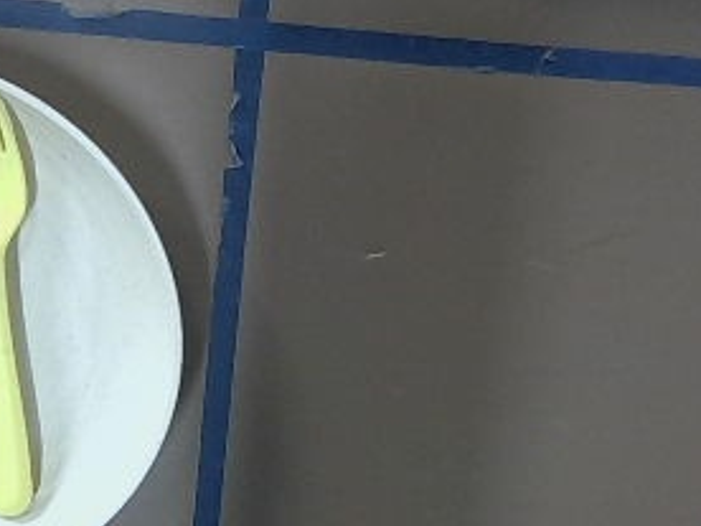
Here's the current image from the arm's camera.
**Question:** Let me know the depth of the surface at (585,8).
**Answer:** about 401 mm

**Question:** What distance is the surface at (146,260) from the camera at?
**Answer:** about 404 mm

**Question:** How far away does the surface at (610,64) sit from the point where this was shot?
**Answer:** about 408 mm

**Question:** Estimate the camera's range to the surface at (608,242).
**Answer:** about 427 mm

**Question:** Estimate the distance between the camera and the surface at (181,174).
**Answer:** about 411 mm

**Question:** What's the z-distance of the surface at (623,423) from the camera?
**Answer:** about 448 mm

